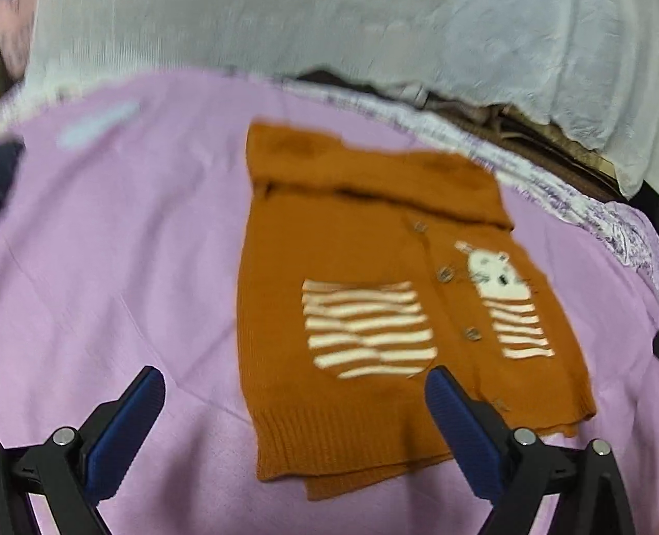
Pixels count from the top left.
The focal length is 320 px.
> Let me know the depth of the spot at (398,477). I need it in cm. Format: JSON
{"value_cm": 15.8}
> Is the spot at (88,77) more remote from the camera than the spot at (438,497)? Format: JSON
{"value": true}
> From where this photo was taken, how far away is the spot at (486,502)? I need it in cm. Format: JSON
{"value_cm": 14.9}
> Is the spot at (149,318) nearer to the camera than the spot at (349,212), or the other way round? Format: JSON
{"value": "spot at (149,318)"}
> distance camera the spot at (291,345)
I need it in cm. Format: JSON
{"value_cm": 20.7}
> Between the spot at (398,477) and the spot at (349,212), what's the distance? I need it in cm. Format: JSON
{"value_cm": 26.0}
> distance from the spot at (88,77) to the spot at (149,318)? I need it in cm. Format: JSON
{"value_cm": 88.7}
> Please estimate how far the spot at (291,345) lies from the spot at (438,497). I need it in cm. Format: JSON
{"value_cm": 14.2}
